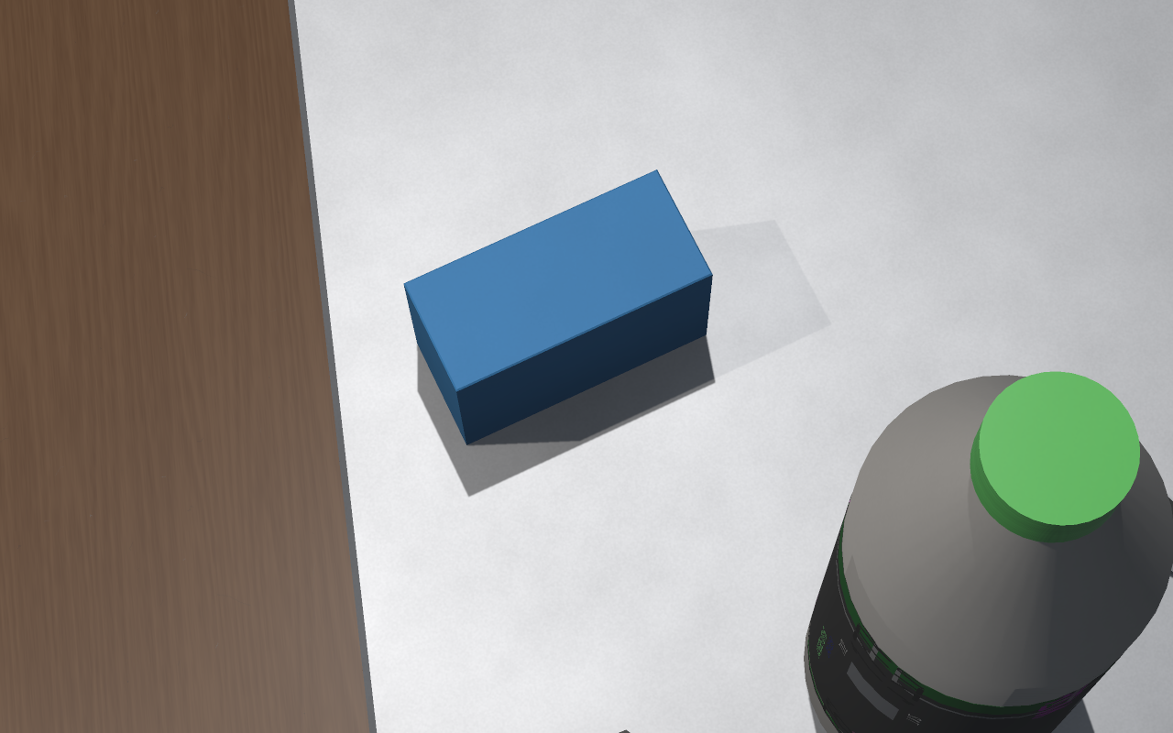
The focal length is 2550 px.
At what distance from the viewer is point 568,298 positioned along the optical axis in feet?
2.12

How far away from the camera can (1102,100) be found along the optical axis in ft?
2.34

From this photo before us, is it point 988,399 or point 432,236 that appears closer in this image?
point 988,399

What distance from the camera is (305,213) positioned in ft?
4.48

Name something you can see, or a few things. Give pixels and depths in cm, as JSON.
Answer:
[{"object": "block", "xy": [561, 306], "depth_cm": 64.4}]

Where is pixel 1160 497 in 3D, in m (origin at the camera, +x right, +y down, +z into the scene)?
(0.119, 0.027, 0.529)

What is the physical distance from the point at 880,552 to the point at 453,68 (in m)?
0.25

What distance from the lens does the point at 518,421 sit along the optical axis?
0.68m

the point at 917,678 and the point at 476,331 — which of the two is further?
the point at 476,331

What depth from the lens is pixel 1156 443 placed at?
68.1 centimetres

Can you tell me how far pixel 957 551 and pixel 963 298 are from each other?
201 millimetres

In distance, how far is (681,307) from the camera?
2.164 feet

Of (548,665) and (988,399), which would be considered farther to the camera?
(548,665)

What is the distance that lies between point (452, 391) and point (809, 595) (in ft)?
0.36

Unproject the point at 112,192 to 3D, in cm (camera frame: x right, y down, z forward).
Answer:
(-25.5, -9.3, 137.0)

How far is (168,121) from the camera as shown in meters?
1.38

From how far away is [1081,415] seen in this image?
1.570 feet

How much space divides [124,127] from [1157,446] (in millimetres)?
823
